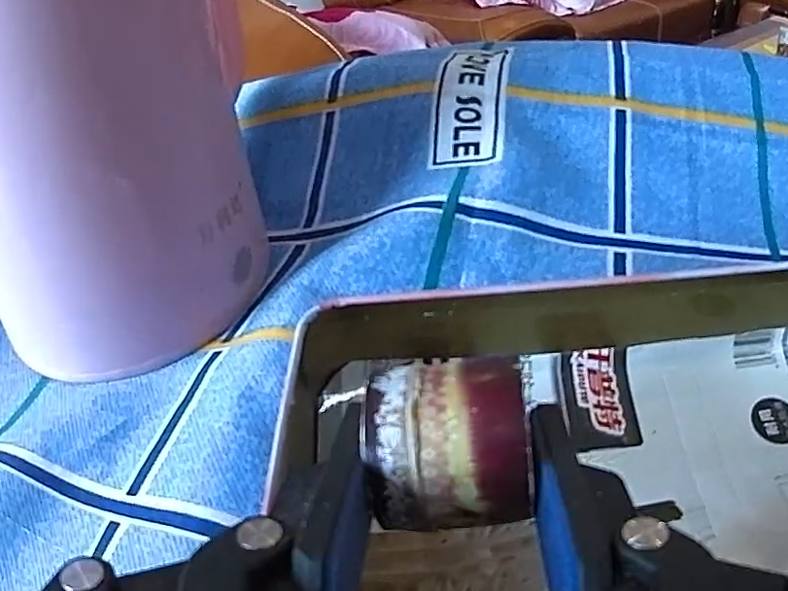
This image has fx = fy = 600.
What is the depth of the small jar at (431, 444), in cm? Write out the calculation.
True span ≈ 2.8 cm
Edge pixels: (365, 449), (527, 437)
Span in pixels = √((527 − 365)² + (449 − 437)²) = 162 px
Depth = focal length × true span ÷ span in pixels = 600 × 2.8 ÷ 162 = 10.4 cm
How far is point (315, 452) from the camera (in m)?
0.154
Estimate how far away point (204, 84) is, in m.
0.206
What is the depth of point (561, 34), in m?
1.903
